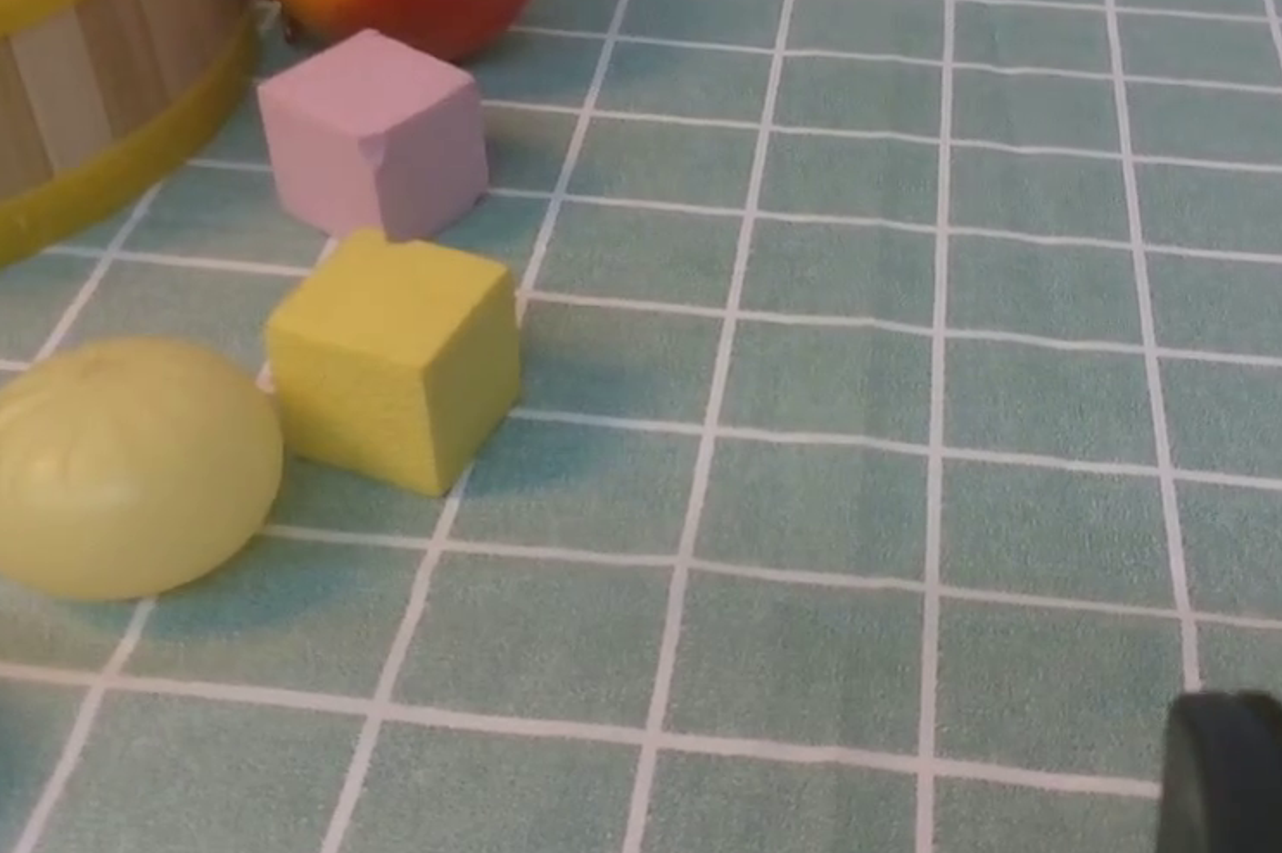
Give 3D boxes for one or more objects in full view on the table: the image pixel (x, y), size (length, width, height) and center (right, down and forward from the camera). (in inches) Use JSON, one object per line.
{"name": "yellow cube", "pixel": [393, 363], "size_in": [1.4, 1.4, 1.4], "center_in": [-1.8, -0.4, 12.5]}

